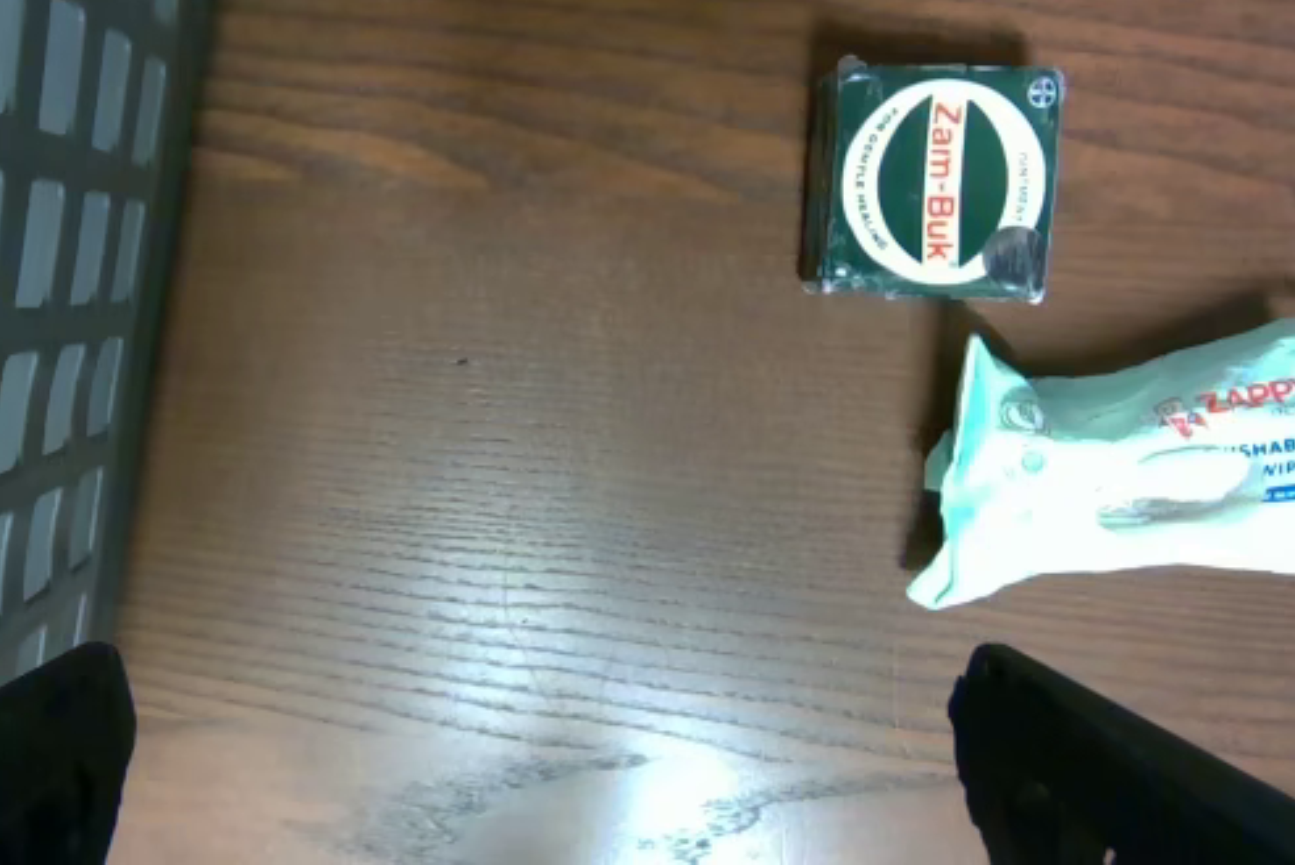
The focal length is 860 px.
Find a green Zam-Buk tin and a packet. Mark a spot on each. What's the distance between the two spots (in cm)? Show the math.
Green Zam-Buk tin: at (933, 156), depth ~ 23.3 cm
Packet: at (1167, 461), depth ~ 22.5 cm
Difference in the image plane ~ 10.2 cm
Depth difference = 23.3 - 22.5 = 0.8 cm
Total distance = sqrt(difference in the image plane**2 + depth difference**2) = sqrt(10.2**2 + 0.8**2) = 10.2 cm
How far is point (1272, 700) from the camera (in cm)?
26.5
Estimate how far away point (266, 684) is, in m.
0.285
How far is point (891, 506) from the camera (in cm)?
26.7
